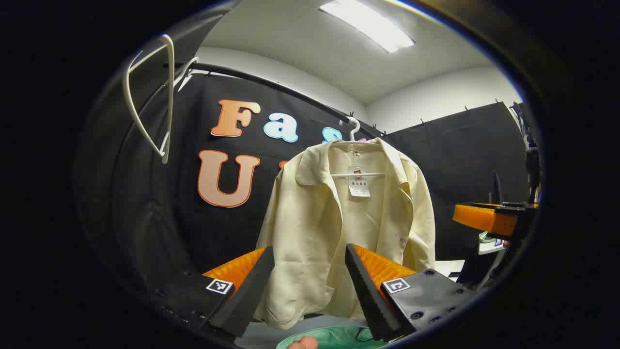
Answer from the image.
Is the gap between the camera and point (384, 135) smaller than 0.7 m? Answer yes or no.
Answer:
No
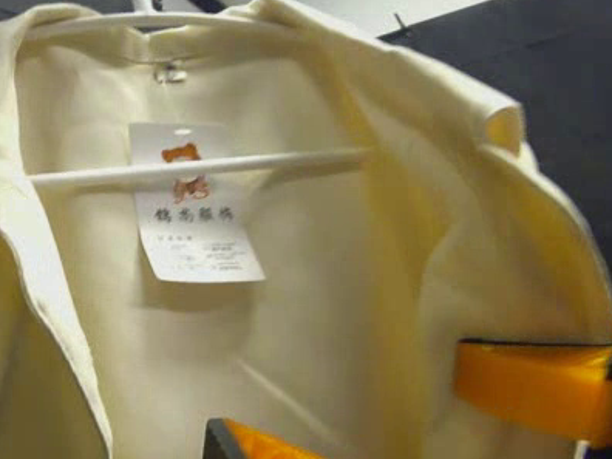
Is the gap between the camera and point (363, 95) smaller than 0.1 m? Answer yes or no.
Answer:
No
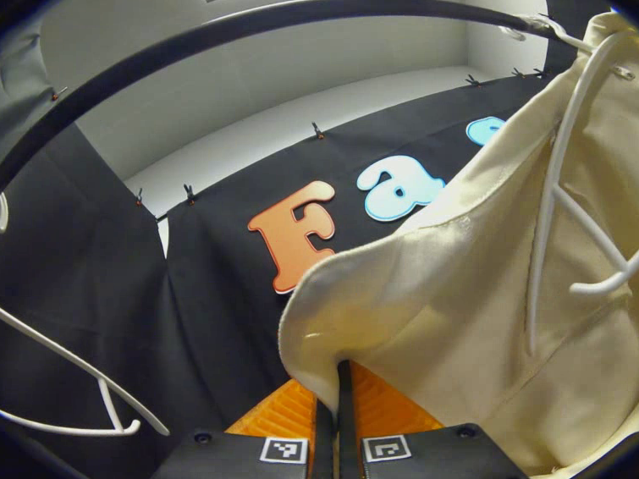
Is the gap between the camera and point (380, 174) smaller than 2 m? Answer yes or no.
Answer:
Yes
